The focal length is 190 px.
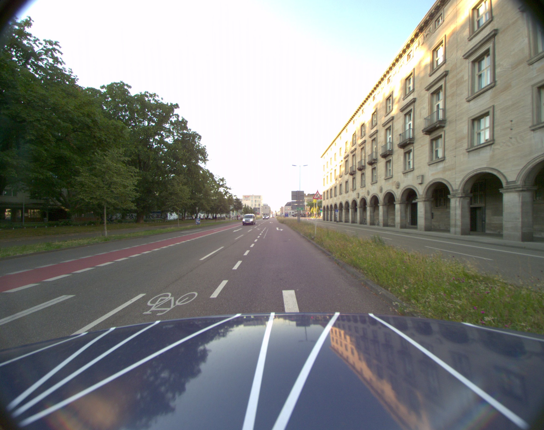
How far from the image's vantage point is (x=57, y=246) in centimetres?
1111

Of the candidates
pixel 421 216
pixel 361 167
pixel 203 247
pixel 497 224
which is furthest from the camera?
pixel 361 167

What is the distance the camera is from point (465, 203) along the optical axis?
1500 centimetres

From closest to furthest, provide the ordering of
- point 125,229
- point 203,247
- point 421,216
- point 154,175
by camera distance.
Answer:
1. point 203,247
2. point 421,216
3. point 125,229
4. point 154,175

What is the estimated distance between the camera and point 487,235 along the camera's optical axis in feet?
49.2

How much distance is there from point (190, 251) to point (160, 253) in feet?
4.28

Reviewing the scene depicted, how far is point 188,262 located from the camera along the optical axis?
23.6 ft

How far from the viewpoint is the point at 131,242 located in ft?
43.8

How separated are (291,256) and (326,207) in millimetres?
49750

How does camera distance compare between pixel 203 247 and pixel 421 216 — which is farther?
pixel 421 216

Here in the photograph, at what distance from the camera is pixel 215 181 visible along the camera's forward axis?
193 feet

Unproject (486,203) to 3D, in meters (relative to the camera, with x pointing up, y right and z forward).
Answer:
(1.13, 18.32, 16.41)

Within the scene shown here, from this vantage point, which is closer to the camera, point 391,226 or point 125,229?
point 125,229

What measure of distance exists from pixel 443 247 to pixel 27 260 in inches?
788

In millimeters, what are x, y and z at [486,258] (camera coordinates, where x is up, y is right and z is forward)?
(-1714, 8931, 8006)

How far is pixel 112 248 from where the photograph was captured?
423 inches

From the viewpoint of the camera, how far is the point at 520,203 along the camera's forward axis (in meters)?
11.4

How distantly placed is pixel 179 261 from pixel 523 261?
44.7 ft

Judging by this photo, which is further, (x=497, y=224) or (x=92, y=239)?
(x=497, y=224)

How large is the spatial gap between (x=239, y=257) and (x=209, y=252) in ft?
7.11

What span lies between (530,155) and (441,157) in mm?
6574

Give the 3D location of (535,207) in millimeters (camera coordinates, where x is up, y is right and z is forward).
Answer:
(686, 18276, 13299)

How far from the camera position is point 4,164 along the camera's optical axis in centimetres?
969
